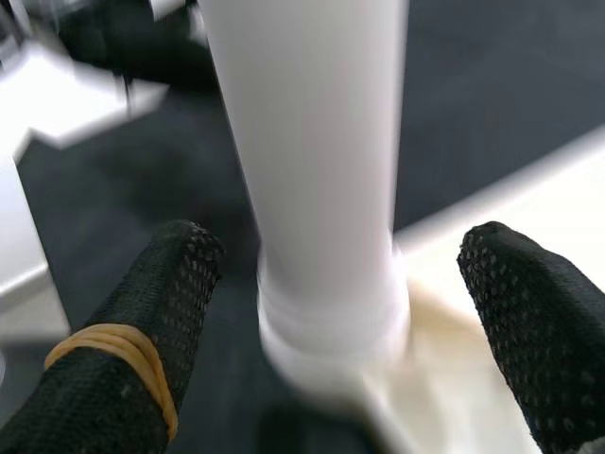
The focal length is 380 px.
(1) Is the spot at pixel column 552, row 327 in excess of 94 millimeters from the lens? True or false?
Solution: False.
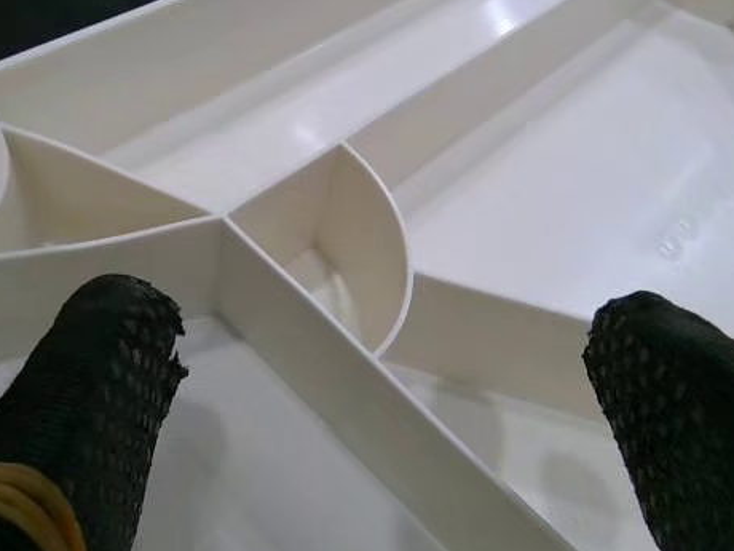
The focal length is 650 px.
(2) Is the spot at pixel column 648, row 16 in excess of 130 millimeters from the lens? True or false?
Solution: True.
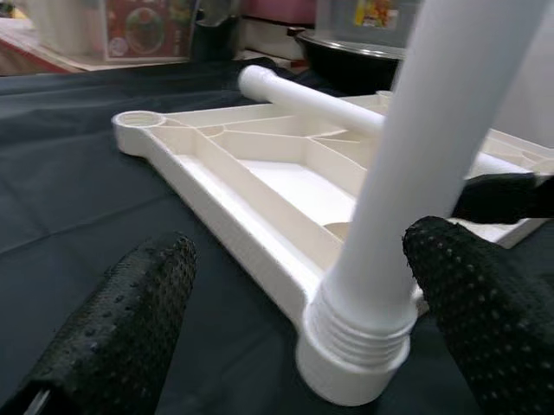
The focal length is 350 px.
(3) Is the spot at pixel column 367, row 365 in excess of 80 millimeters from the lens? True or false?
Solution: True.
